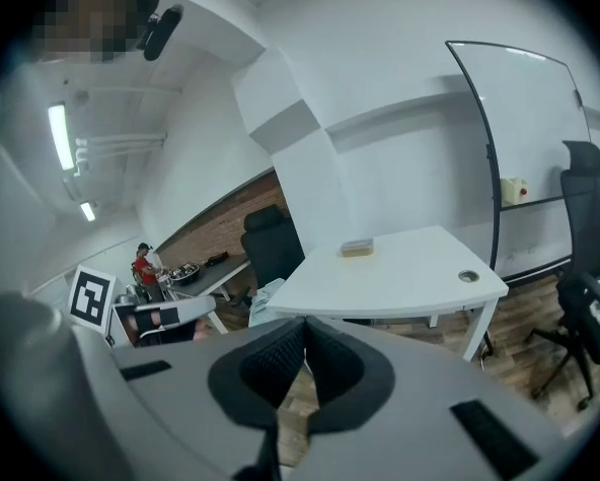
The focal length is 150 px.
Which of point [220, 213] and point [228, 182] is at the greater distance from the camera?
Point [220, 213] is further away.
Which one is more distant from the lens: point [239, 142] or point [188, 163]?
Point [188, 163], it's more distant.
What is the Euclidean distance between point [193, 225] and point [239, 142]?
About 1.62 metres, straight-line.
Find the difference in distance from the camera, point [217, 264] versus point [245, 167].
Roughly 0.51 metres farther from the camera.
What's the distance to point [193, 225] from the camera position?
I'd estimate 2.10 metres.
